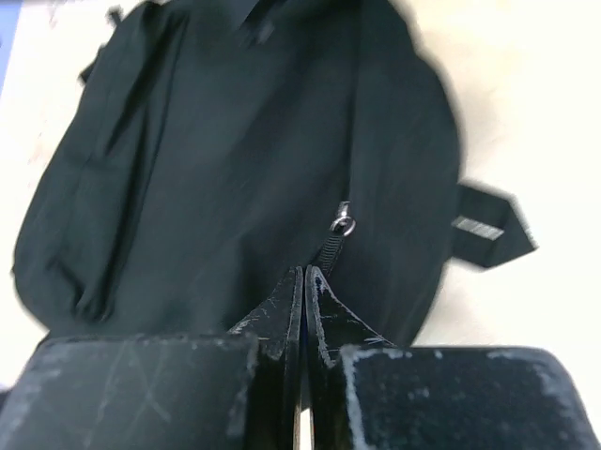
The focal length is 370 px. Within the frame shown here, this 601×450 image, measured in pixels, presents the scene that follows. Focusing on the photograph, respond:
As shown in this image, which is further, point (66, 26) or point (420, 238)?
point (66, 26)

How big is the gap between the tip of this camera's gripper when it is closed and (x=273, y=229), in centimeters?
9.9

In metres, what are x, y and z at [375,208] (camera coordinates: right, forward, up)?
(0.044, 0.243, 0.015)

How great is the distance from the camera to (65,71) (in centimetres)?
48.3

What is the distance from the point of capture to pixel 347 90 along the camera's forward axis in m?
0.26

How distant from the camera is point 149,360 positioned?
32 mm

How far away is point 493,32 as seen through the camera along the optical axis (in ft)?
0.86

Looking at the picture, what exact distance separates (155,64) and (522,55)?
0.27m

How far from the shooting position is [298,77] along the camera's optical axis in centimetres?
26.4

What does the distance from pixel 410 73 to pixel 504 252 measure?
0.463 feet

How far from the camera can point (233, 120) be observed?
261 millimetres

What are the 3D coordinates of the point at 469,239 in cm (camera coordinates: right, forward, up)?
(11.1, 25.3, -0.6)

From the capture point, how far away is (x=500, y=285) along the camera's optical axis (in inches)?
9.57

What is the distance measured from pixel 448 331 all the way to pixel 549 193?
0.369ft

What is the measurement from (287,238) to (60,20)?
0.51 meters

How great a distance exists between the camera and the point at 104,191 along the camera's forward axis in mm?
272

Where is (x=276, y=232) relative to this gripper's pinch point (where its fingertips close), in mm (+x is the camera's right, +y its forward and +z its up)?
(-19, 95, 17)

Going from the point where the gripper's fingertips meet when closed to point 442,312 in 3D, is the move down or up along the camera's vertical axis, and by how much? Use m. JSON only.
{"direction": "down", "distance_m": 0.039}

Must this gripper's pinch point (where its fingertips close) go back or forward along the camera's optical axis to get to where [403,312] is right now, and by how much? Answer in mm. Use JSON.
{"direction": "forward", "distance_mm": 90}

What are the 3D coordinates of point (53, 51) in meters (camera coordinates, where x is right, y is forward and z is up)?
(-0.347, 0.499, 0.246)

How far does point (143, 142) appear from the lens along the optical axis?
281 mm

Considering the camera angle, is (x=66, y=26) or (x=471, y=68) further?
(x=66, y=26)

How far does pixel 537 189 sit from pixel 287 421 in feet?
0.80

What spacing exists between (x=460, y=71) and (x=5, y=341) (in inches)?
23.51

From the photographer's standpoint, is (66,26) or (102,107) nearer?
(102,107)
